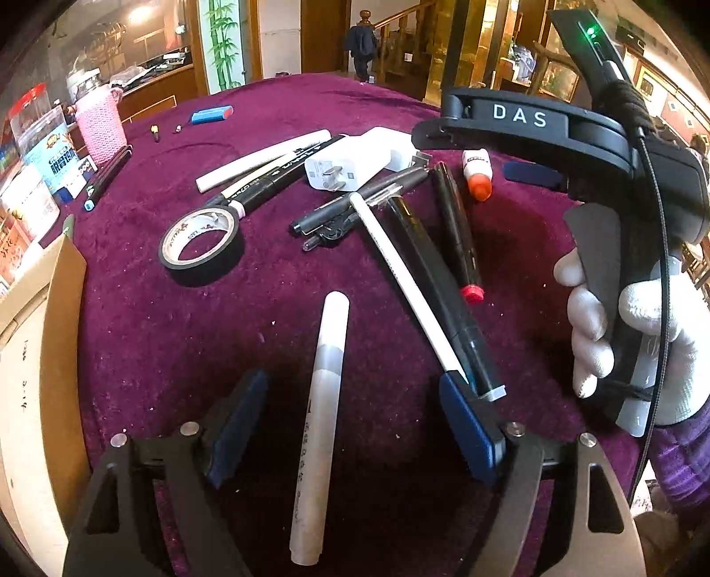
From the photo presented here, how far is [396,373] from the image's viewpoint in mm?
125

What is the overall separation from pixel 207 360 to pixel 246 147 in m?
0.246

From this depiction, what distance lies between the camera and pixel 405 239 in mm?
163

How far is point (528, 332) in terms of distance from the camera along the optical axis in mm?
138

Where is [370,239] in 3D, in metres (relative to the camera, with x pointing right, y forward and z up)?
(0.011, 0.174, 0.038)

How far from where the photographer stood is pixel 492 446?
64 mm

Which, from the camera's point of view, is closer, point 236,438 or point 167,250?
point 236,438

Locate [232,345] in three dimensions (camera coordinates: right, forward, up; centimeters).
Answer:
(-6.2, 12.9, -2.4)

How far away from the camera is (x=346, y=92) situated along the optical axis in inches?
15.62

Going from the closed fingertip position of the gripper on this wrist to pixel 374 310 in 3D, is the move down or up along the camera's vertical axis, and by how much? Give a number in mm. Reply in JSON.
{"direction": "up", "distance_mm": 28}

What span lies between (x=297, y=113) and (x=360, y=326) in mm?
349

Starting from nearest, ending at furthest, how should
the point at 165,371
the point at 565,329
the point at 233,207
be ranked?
the point at 165,371 < the point at 565,329 < the point at 233,207

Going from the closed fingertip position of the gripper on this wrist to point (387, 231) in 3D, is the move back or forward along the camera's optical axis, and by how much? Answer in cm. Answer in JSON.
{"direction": "forward", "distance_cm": 4.7}

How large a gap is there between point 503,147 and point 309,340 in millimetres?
128

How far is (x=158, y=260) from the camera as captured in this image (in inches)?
6.30

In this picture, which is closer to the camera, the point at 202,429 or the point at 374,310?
the point at 202,429

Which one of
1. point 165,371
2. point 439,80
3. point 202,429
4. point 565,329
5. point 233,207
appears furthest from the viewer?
point 439,80

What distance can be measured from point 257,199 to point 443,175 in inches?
5.92

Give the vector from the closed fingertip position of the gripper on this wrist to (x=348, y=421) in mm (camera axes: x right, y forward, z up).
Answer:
(-2, -19, -19)

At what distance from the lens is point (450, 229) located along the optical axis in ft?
0.559

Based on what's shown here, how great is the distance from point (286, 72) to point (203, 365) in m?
4.861

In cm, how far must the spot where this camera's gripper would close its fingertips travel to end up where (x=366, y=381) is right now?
1.1

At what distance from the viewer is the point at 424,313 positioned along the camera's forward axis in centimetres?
13.3

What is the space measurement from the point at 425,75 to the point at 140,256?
3.239 metres

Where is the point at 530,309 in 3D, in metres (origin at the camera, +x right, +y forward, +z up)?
(0.112, 0.147, -0.007)

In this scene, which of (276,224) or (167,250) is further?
(276,224)

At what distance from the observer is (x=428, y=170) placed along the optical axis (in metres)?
0.217
